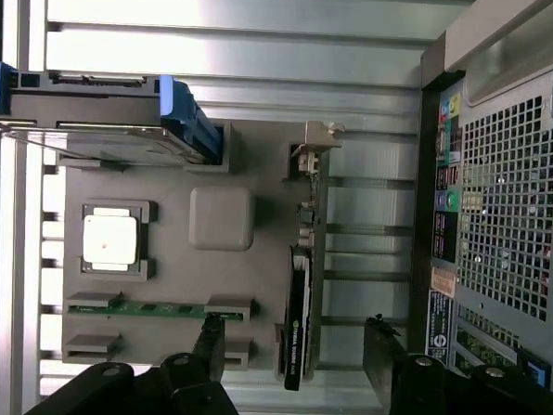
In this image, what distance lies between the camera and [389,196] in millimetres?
312

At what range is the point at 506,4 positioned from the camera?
0.19 m

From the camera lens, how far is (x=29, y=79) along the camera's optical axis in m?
0.16

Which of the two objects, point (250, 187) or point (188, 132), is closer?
point (188, 132)

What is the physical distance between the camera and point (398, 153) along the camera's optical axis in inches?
12.27

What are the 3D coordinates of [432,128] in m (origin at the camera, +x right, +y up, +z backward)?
(0.126, 0.064, -0.294)

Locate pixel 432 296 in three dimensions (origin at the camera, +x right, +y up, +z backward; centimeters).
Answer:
(12.8, -7.3, -29.7)

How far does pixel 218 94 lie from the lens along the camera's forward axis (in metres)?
0.31

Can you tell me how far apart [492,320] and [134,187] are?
0.27 meters

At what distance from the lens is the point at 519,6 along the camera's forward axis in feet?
0.58

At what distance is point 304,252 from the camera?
0.774ft

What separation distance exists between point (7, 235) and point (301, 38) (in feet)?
0.98

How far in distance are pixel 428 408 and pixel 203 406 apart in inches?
2.00

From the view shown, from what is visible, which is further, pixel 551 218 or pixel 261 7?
pixel 261 7

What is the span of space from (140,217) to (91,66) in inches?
5.39

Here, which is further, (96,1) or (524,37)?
(96,1)

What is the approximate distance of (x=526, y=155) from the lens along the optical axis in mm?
191

